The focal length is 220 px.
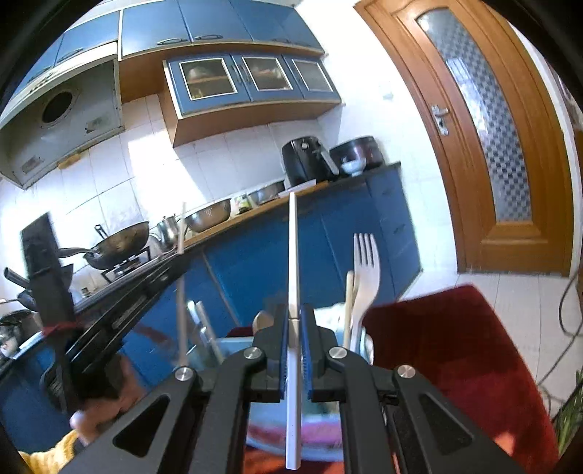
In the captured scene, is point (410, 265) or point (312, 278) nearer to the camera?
point (312, 278)

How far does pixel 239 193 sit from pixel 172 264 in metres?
1.119

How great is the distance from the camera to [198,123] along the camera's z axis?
88.6 cm

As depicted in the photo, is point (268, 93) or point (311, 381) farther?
point (268, 93)

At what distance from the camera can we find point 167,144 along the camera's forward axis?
3.217 ft

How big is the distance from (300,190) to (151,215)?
754mm

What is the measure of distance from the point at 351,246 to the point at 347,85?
45.51 inches

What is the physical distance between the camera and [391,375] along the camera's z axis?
2.75 inches

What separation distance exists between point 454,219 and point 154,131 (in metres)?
1.818

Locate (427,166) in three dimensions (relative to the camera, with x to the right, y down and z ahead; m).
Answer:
(0.819, -0.524, 1.095)

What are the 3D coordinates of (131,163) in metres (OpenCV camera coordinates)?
(-0.841, -0.470, 0.880)

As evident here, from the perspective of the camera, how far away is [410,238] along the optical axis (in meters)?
1.328

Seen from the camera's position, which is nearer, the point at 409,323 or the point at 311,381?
the point at 311,381

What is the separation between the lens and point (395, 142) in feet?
3.881

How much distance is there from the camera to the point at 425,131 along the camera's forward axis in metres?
0.989

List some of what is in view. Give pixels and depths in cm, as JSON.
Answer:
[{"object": "white plastic fork", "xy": [366, 266], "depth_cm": 15.4}, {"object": "wok", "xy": [117, 248], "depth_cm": 60.5}, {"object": "dark red flowered cloth", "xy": [445, 350], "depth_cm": 23.2}]

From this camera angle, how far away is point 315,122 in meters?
1.547

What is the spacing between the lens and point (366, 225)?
105.5cm
